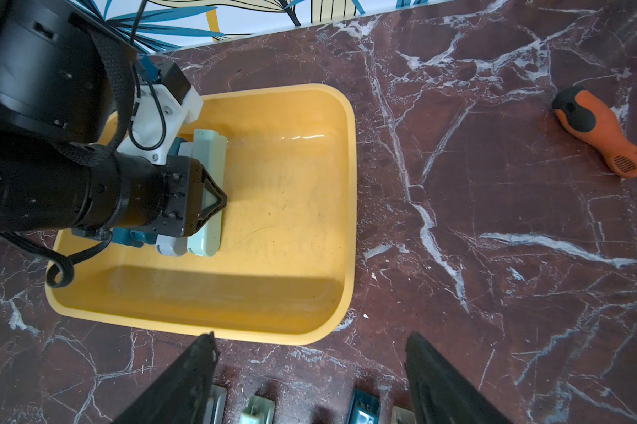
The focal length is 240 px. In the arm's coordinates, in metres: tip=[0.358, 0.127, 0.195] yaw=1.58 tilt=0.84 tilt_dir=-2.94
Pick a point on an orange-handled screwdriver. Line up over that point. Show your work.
Orange-handled screwdriver: pixel (589, 120)
Spot straight below the gripper: (336, 325)
Error right in the image ≈ 0.258 m
Error up in the image ≈ 0.180 m
Image right, in the arm's axes = (cos(yaw), sin(yaw)) = (cos(1.58), sin(1.58)) = (-0.009, 1.000)
Image up, in the arm's axes = (-sin(yaw), cos(yaw)) = (-1.000, -0.009)
Move = error right × image right + error up × image up = 0.258 × (-0.009, 1.000) + 0.180 × (-1.000, -0.009) = (-0.182, 0.256) m
New position = tip + move = (0.358, 0.127) + (-0.182, 0.256) = (0.176, 0.383) m
Distance to move = √((-0.182)² + 0.256²) = 0.314 m
Lined up to begin with (within 0.02 m)? 0.314 ≥ 0.02, so no
